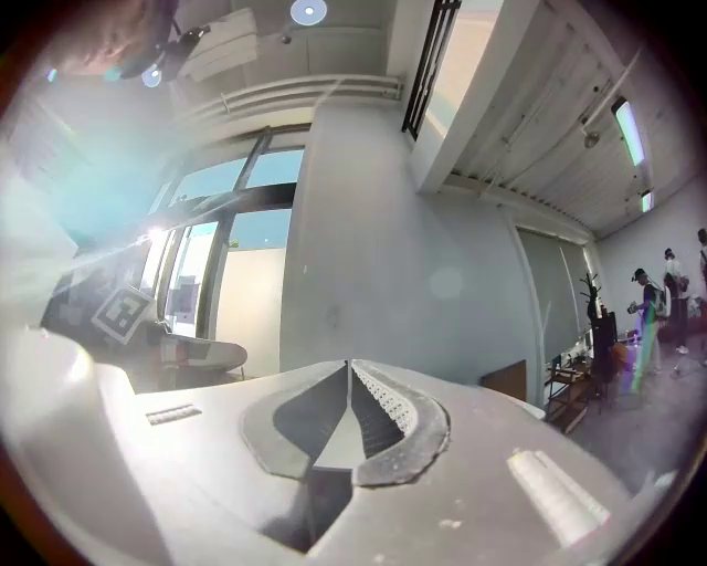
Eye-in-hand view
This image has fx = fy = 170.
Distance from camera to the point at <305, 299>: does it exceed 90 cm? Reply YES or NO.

YES

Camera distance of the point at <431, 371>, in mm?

about 1022 mm

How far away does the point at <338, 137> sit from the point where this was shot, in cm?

about 166.3 cm

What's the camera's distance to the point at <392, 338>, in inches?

about 42.6 in

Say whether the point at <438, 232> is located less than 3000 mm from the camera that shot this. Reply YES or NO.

YES

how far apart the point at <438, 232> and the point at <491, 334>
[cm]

about 96.7 cm

